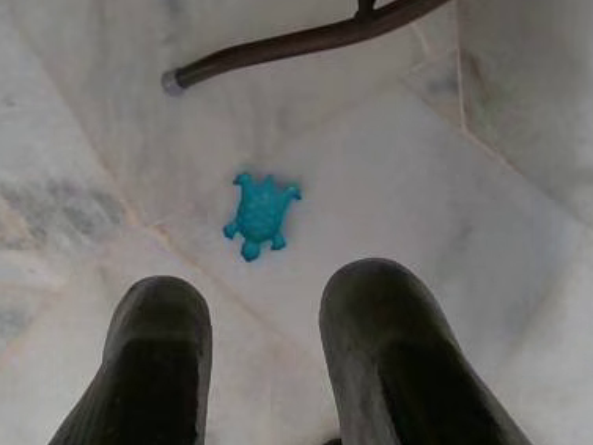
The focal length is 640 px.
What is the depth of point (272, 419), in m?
0.615
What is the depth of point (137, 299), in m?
0.102
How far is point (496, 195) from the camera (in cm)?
62.2
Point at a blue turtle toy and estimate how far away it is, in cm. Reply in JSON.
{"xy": [260, 213], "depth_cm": 63.1}
